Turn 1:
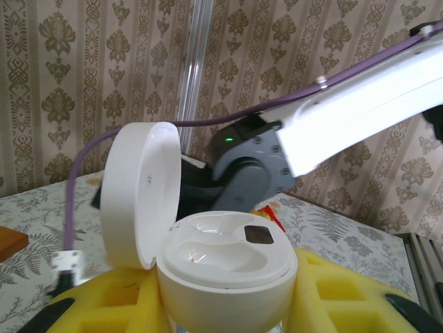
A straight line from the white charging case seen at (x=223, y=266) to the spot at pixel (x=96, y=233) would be 44 centimeters long.
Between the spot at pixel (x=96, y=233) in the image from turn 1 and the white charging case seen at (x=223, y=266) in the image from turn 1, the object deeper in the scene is the spot at pixel (x=96, y=233) in the image from turn 1.
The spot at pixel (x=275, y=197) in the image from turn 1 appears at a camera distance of 73 centimeters.
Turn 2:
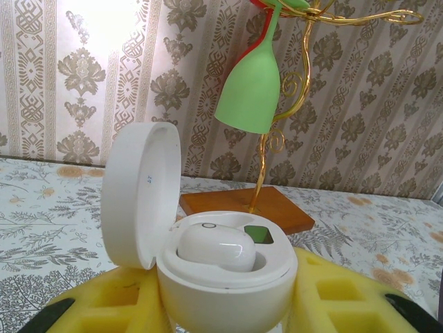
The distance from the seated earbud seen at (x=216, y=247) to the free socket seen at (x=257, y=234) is 2 centimeters.
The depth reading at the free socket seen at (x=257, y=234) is 9 centimeters.
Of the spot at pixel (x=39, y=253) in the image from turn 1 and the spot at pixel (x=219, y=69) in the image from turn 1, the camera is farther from the spot at pixel (x=219, y=69) in the image from turn 1.
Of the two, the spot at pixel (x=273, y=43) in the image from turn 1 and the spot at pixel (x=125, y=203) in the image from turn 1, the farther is the spot at pixel (x=273, y=43) in the image from turn 1.
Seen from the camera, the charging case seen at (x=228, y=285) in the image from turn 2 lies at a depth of 6 centimeters.
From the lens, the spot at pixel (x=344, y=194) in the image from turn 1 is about 75 centimeters away.
